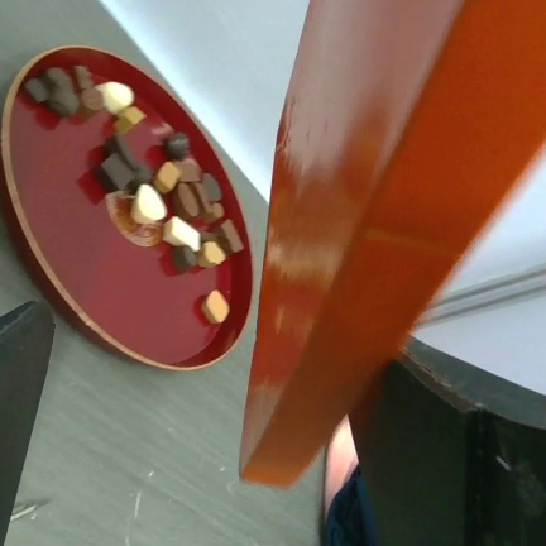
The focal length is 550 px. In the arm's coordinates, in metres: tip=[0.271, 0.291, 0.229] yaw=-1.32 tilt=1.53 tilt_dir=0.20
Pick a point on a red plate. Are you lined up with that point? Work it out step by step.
Red plate: pixel (110, 281)
Going straight down, the gripper lands at: (188, 315)
Gap right in the image ≈ 0.135 m, ignoring height (the point only appears left of the landing spot because of the viewpoint)
Gap up in the image ≈ 0.166 m
Image right, in the arm's axes = (cos(yaw), sin(yaw)) = (cos(-1.32), sin(-1.32)) = (0.248, -0.969)
Image up, in the arm's axes = (-sin(yaw), cos(yaw)) = (0.969, 0.248)
Move = gap right · image right + gap up · image up = 0.135 · (0.248, -0.969) + 0.166 · (0.969, 0.248) = (0.194, -0.090) m
New position = tip + move = (0.271, 0.291) + (0.194, -0.090) = (0.465, 0.201) m
Distance to move = √(0.194² + (-0.090)²) = 0.214 m
Lined up (within 0.02 m)? 0.214 ≥ 0.02, so no
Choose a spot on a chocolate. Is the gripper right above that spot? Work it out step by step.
Chocolate: pixel (177, 144)
Going straight down, the gripper lands at: (188, 315)
Gap right in the image ≈ 0.183 m, ignoring height (the point only appears left of the landing spot because of the viewpoint)
Gap up in the image ≈ 0.343 m
Image right, in the arm's axes = (cos(yaw), sin(yaw)) = (cos(-1.32), sin(-1.32)) = (0.248, -0.969)
Image up, in the arm's axes = (-sin(yaw), cos(yaw)) = (0.969, 0.248)
Move = gap right · image right + gap up · image up = 0.183 · (0.248, -0.969) + 0.343 · (0.969, 0.248) = (0.378, -0.092) m
New position = tip + move = (0.271, 0.291) + (0.378, -0.092) = (0.649, 0.199) m
Distance to move = √(0.378² + (-0.092)²) = 0.389 m
Lined up (within 0.02 m)? 0.389 ≥ 0.02, so no
